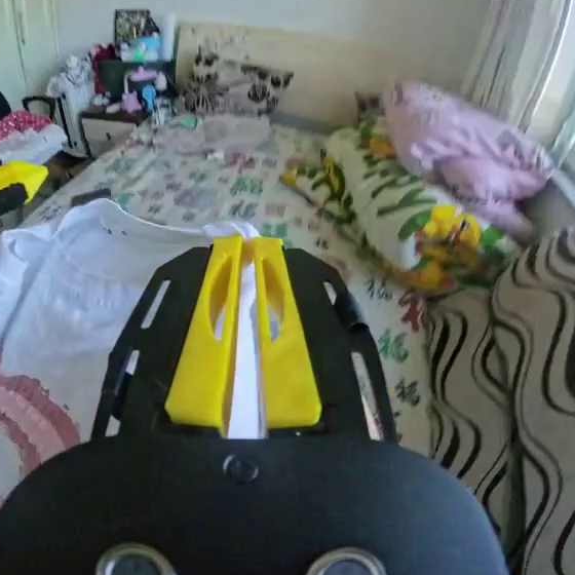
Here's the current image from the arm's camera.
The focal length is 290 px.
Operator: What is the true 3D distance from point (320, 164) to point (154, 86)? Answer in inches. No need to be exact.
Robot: 44 inches
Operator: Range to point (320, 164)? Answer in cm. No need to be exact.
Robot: 128 centimeters
